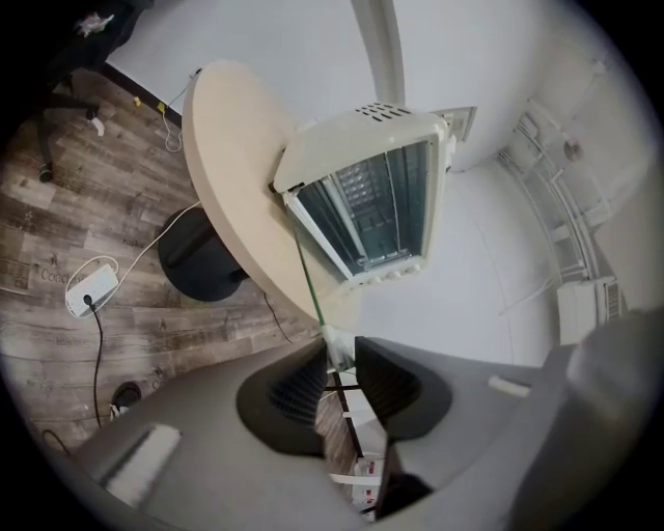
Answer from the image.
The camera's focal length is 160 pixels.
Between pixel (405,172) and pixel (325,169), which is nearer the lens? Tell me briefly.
In the comparison between pixel (325,169) and pixel (405,172), the closer to the camera is pixel (325,169).
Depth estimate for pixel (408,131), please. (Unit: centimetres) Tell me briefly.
In camera coordinates, pixel (408,131) has a depth of 14.8 cm.
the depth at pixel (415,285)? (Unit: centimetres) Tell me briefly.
The z-distance from the camera to pixel (415,285) is 150.3 cm.
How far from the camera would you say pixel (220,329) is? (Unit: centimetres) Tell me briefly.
The range from the camera to pixel (220,329) is 69.4 cm.
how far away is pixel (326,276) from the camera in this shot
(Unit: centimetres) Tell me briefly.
Pixel (326,276) has a depth from the camera of 35.9 cm.
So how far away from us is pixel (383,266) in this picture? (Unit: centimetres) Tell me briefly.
From where the picture was taken, pixel (383,266) is about 44.1 cm away.
